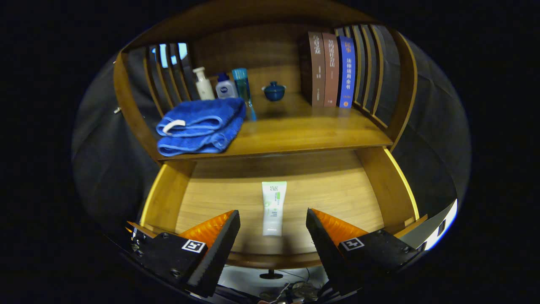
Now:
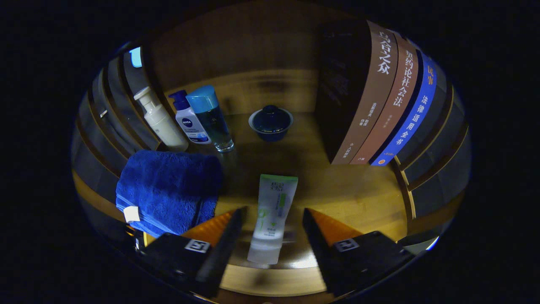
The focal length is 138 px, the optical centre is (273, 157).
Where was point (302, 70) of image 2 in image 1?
[289, 65]
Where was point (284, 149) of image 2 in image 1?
[283, 104]
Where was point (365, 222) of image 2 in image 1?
[343, 127]
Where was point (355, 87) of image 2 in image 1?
[310, 62]
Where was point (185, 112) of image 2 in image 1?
[224, 82]
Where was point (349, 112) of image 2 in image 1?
[310, 74]
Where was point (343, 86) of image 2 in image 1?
[307, 65]
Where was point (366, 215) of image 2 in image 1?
[341, 124]
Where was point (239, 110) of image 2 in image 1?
[252, 92]
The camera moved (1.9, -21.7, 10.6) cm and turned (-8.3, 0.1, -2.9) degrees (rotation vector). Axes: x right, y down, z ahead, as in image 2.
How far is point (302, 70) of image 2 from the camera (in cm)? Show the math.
Match in image 1: (289, 65)
Lens distortion: too large to triangulate
Depth by eye ≈ 21.0 cm
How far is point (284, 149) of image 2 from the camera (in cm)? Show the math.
Match in image 1: (283, 104)
Lens distortion: too large to triangulate
Depth by eye ≈ 24.7 cm
